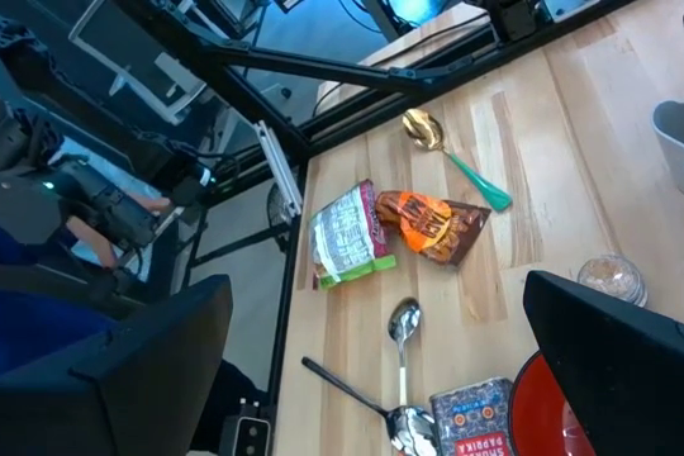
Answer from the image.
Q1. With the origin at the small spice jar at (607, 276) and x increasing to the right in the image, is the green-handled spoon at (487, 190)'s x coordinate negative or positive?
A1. negative

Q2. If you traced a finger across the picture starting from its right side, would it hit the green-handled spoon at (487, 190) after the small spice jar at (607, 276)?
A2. yes

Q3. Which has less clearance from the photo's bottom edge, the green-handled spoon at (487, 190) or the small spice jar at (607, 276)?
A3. the small spice jar

